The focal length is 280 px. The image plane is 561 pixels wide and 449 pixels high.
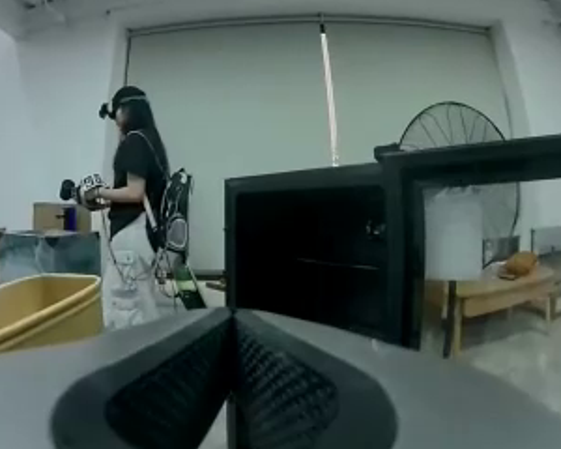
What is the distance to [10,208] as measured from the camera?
1.909 m

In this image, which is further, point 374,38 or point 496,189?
point 374,38

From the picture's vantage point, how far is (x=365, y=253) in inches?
22.01

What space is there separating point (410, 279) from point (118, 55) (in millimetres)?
2803

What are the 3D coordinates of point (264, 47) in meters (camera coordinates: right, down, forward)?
(-0.104, -1.564, 2.204)

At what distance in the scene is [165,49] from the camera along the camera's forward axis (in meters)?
2.136

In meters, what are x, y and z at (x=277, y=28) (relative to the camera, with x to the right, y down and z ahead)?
(0.024, -1.772, 2.207)

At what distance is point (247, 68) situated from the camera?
2.202m

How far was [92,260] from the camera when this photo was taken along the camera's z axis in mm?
1830

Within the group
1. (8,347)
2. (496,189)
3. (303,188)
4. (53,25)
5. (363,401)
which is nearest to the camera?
(363,401)

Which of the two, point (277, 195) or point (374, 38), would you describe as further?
point (374, 38)

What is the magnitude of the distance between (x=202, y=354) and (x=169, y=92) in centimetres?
256.5

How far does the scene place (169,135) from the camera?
2.179m

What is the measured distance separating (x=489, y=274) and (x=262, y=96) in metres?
2.256

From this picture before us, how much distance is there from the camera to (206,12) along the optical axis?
2.052m

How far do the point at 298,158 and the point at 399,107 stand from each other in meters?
1.035

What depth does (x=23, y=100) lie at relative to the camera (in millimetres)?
1855

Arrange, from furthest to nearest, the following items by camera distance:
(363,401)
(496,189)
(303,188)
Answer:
(303,188), (496,189), (363,401)

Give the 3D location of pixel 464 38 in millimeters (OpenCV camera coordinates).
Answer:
(2022, -1833, 2362)

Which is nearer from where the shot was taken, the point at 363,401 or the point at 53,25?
the point at 363,401

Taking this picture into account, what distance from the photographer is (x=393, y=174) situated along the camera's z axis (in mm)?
337

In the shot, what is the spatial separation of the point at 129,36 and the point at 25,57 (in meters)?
1.179

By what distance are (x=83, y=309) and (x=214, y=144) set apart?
2.183 meters
